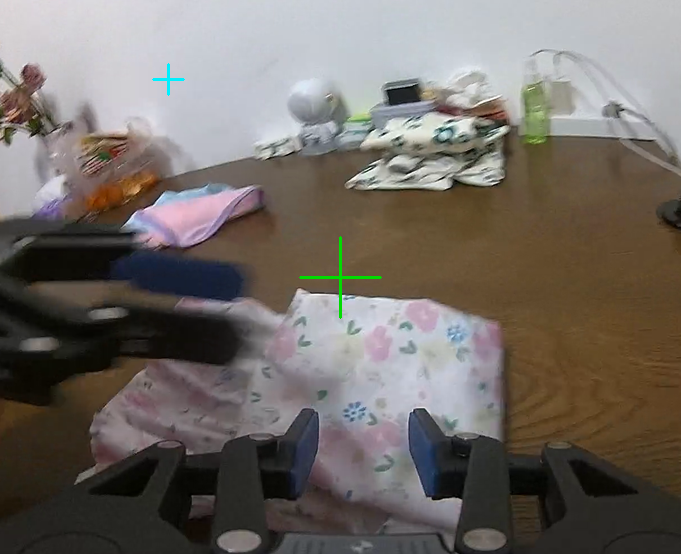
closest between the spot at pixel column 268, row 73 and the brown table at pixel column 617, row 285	the brown table at pixel column 617, row 285
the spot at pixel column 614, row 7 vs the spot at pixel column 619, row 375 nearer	the spot at pixel column 619, row 375
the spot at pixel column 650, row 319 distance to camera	22.0 centimeters
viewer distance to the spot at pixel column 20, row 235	14.9 centimeters
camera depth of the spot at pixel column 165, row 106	81.2 centimeters
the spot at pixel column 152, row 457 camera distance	7.9 centimeters
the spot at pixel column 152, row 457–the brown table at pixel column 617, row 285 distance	30.2 centimeters
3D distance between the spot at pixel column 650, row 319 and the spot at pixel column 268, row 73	71.4 centimeters
